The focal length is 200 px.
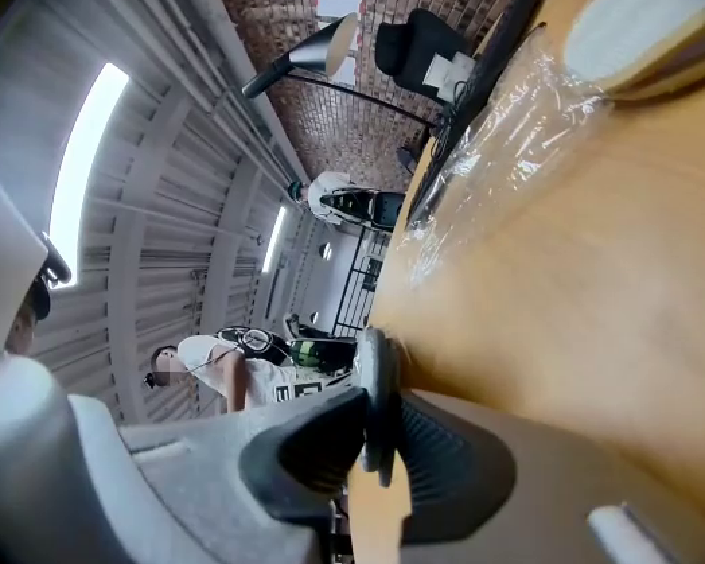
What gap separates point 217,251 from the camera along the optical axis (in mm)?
2803

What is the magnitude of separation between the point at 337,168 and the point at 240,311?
11.250 feet

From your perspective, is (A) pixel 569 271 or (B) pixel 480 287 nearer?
(A) pixel 569 271

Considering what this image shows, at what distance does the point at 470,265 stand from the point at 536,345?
9.9 cm

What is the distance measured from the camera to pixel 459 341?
0.475ft

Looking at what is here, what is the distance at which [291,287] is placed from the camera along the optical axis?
4993mm

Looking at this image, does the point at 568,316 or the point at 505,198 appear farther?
the point at 505,198

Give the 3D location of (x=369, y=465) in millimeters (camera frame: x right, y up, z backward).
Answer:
(6, -105, -92)

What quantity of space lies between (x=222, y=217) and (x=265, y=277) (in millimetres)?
2142

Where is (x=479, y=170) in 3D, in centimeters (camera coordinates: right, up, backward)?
(11.7, 10.8, -15.6)

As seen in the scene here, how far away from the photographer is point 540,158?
0.09m

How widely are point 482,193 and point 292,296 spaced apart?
5.11m

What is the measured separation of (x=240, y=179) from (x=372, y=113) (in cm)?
210.9

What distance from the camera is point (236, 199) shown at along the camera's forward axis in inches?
108.51

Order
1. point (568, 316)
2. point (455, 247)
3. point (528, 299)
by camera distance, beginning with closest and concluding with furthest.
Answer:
point (568, 316)
point (528, 299)
point (455, 247)

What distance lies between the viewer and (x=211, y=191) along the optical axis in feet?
7.99

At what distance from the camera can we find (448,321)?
0.560ft

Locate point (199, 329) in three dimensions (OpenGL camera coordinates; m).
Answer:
(-2.456, -0.719, -2.874)

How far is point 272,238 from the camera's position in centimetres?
351.0

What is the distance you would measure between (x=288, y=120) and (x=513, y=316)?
3.14 meters

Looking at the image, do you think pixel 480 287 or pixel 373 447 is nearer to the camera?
pixel 373 447

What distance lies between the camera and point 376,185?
11.369 feet

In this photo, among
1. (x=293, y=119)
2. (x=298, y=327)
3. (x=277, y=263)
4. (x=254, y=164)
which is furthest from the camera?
(x=277, y=263)
